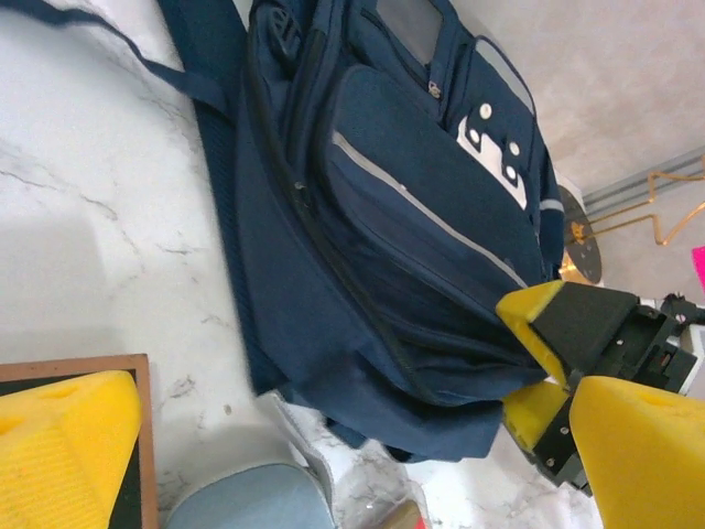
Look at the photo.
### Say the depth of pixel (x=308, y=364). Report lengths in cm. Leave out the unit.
22.2

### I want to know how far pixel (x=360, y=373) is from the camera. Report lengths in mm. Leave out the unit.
209

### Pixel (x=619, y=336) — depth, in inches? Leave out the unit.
8.6

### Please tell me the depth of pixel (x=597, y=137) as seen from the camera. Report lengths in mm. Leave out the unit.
647

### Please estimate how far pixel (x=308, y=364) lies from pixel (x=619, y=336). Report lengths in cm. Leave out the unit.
16.0

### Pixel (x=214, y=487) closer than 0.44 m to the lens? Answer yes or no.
yes

